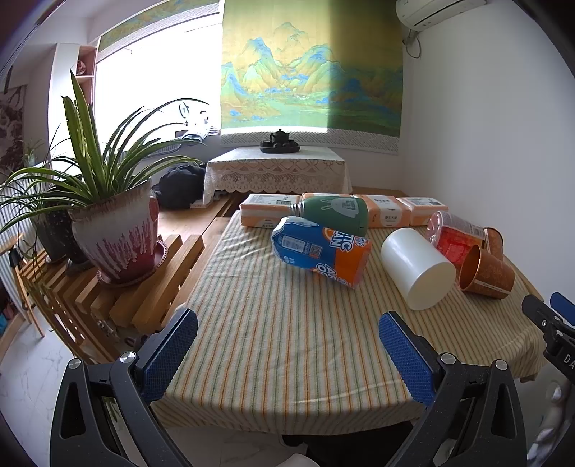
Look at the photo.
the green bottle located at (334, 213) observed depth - 323 millimeters
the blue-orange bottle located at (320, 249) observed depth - 260 millimeters
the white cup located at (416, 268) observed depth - 211 millimeters
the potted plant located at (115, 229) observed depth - 223 millimeters
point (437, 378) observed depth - 54 millimeters
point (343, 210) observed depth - 325 millimeters
